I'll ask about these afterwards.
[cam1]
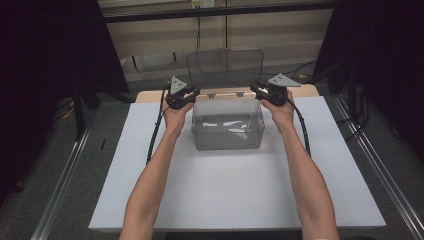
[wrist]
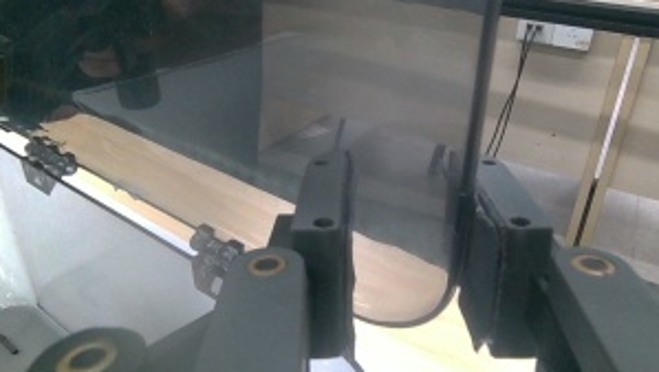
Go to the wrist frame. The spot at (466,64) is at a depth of 7.8 cm.
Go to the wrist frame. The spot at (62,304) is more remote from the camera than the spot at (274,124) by 11.4 cm.
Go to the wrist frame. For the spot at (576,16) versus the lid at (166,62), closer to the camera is the lid at (166,62).
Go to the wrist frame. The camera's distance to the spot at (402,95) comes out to 8.7 cm.
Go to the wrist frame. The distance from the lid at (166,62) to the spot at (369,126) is 8.7 cm.
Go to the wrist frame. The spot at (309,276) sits 7.7 cm from the camera.
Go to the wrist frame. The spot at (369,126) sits 9.4 cm from the camera.
